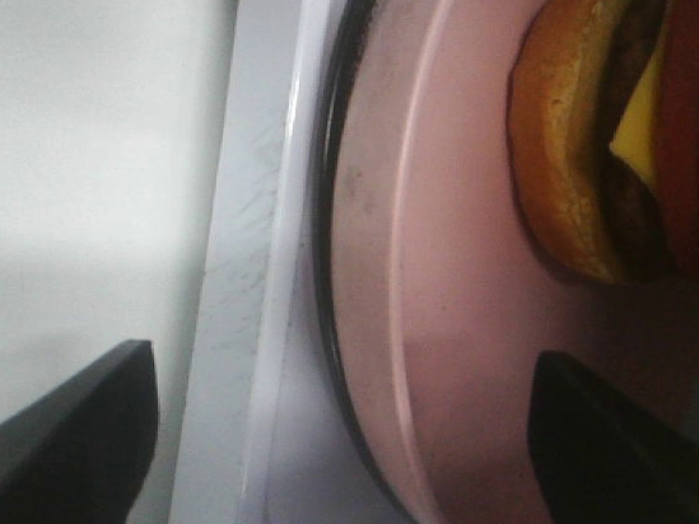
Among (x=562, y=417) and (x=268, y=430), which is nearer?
(x=562, y=417)

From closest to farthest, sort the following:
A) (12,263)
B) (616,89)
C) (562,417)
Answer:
(562,417)
(12,263)
(616,89)

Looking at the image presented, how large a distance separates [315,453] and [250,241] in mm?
57

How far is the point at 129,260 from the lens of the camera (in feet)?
0.537

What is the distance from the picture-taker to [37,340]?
0.150 m

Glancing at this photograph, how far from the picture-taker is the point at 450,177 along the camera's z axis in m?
0.175

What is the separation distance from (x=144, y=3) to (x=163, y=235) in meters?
0.060

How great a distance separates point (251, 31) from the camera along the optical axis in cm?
15.0

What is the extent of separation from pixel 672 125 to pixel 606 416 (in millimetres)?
92

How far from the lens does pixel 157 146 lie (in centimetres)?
16.5

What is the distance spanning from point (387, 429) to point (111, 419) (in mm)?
54

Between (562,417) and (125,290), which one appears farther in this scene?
(125,290)

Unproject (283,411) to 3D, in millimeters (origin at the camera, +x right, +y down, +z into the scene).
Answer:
(-16, 35, 154)

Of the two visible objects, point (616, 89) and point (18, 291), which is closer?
point (18, 291)

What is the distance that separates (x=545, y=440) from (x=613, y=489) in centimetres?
2.2

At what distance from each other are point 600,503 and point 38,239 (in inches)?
4.99

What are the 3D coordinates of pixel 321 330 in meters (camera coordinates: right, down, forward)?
(-0.007, 0.017, 0.157)

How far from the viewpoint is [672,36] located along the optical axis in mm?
155

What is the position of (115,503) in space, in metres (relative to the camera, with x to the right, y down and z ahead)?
(-0.036, 0.036, 0.100)

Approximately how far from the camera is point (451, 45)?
0.166 m

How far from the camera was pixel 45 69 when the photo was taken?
0.145 m

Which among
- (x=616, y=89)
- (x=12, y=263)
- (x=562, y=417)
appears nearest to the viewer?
(x=562, y=417)

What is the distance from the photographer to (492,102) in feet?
0.600
